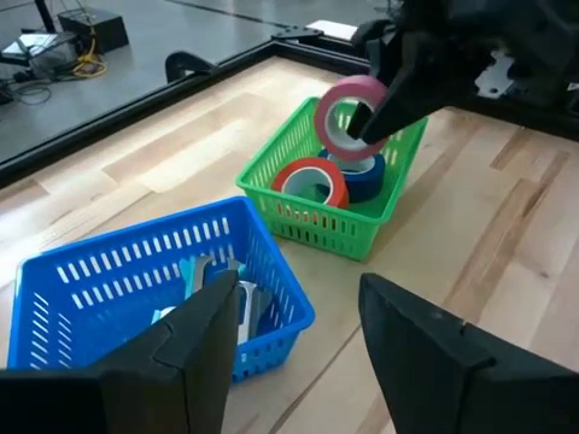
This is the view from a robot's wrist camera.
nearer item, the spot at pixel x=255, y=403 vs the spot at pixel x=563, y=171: The spot at pixel x=255, y=403
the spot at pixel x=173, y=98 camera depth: 0.502 m
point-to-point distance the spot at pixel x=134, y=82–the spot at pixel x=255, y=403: 2.758 m
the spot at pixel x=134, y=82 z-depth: 2.573 m
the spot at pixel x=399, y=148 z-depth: 0.349 m
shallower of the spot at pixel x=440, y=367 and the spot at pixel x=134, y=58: The spot at pixel x=440, y=367
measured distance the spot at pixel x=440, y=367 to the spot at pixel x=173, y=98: 0.503 m
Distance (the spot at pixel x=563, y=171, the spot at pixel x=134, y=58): 3.097 m
